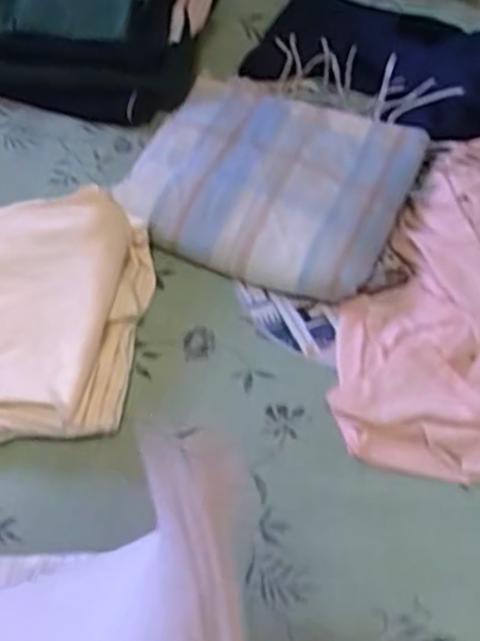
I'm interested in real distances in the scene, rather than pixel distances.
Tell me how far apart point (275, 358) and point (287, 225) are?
12.9 centimetres

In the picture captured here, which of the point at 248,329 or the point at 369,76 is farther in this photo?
the point at 369,76

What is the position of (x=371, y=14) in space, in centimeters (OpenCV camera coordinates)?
(16.1, -37.8, 95.3)

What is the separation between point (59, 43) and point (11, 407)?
1.269 feet

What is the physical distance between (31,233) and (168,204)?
0.481ft

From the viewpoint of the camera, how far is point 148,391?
0.669 m

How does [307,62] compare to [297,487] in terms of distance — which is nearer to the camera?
[297,487]

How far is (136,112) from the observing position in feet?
2.638

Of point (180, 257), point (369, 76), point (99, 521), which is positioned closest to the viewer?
point (99, 521)

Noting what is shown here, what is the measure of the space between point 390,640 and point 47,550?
10.80 inches

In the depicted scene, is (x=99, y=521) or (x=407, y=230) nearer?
(x=99, y=521)

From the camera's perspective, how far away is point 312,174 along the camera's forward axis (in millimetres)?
748

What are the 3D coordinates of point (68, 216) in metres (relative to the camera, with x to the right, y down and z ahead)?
(-0.154, -0.093, 0.660)

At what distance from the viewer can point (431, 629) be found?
1.867 ft

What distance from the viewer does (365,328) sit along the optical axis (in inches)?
27.75

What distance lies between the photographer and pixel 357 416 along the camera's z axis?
64.3cm

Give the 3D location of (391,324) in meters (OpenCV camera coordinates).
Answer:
(0.140, 0.005, 0.702)

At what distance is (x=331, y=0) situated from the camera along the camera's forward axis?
3.112 feet

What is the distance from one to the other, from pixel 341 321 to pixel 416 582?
246 mm

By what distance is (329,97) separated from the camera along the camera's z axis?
85.0cm

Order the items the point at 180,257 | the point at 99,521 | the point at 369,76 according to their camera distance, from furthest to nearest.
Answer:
the point at 369,76
the point at 180,257
the point at 99,521

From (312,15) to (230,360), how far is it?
53.4 cm

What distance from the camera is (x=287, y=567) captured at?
0.588 meters
